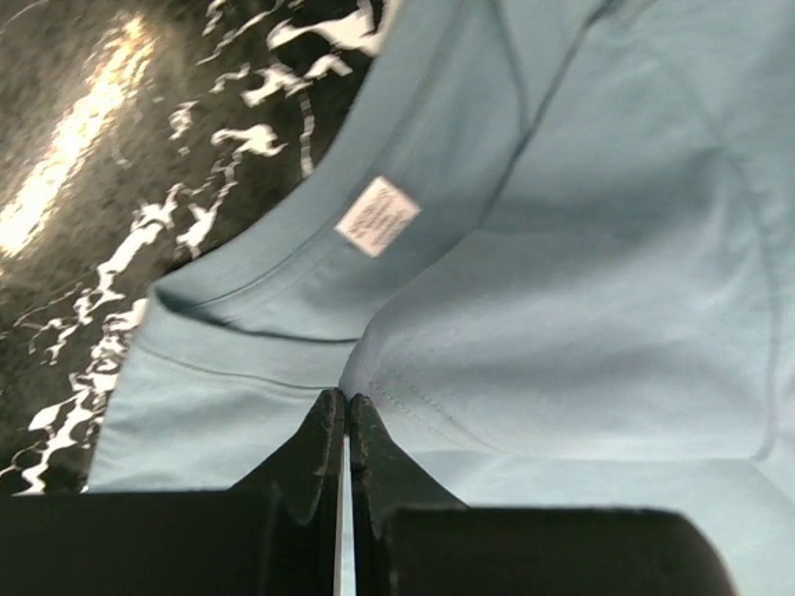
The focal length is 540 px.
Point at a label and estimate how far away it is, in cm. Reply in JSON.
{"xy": [378, 216], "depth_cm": 20.5}
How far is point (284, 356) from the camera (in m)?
0.225
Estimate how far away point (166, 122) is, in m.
0.183
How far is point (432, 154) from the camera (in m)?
0.200
